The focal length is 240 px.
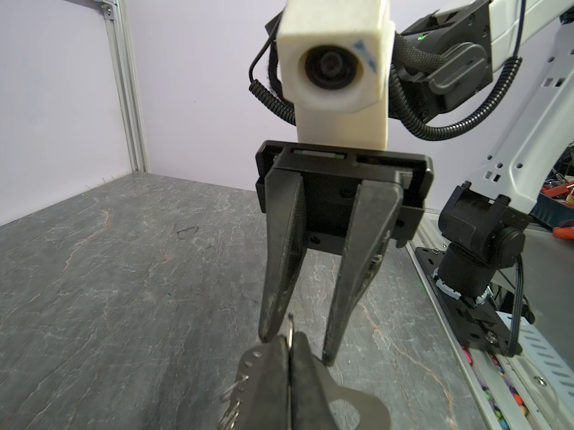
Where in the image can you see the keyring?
[356,406]

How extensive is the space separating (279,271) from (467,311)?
0.341 meters

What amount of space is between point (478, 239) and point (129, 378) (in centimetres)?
40.9

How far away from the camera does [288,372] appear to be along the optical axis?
0.247 ft

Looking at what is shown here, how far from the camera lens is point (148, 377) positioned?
228 millimetres

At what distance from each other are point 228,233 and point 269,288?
35.9 centimetres

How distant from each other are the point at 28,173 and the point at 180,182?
28.3 centimetres

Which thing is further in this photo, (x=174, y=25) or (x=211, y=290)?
(x=174, y=25)

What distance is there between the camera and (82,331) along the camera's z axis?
0.260 meters

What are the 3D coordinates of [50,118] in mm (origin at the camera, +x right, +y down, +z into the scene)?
(-488, -186, 488)

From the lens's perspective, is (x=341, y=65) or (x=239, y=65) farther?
(x=239, y=65)

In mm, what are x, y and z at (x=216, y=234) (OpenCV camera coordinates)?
(-131, 33, 447)

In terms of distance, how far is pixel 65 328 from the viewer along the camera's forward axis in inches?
10.28

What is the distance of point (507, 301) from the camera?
1.218 ft

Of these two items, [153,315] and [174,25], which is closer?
[153,315]

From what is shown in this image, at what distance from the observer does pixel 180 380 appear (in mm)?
230

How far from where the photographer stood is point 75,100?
0.532m

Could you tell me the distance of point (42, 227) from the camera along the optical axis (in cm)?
41.1
